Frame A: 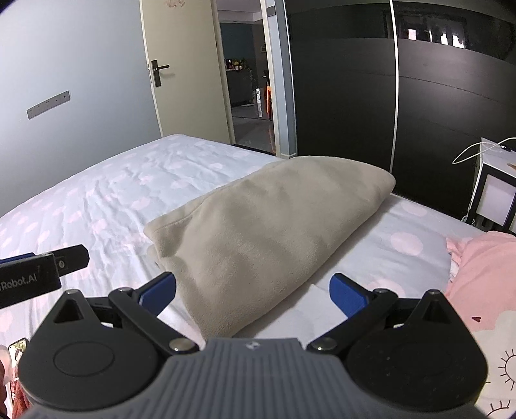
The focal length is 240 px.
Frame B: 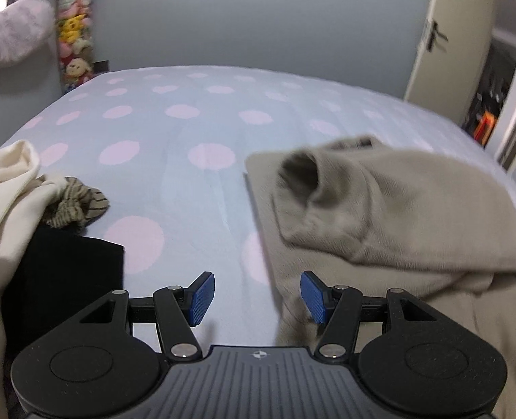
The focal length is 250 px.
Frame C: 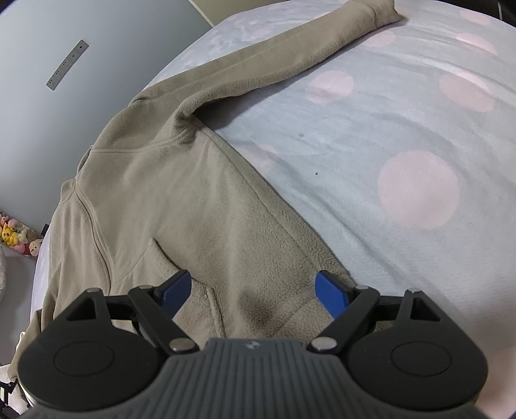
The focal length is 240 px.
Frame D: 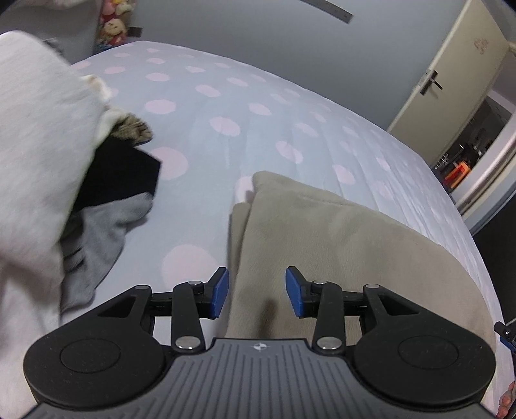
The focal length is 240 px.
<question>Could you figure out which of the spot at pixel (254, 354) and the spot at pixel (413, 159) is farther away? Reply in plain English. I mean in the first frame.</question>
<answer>I think the spot at pixel (413, 159).</answer>
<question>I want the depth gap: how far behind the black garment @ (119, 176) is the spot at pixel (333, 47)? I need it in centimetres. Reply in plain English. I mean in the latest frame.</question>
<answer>Close to 113.5 cm.</answer>
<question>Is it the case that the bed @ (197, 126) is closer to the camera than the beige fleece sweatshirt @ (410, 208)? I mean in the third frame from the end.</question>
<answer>no</answer>
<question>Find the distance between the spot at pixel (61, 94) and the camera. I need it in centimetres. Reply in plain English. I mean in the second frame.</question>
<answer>Around 125.1 cm.</answer>
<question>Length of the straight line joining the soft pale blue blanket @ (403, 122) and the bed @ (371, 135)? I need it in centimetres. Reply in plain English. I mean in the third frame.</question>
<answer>Just about 3.6 cm.</answer>
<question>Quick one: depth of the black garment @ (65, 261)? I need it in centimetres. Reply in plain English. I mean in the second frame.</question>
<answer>The camera is 16.9 cm from the black garment @ (65, 261).</answer>
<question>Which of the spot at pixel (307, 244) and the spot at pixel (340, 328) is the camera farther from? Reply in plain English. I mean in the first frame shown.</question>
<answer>The spot at pixel (307, 244) is further away.</answer>
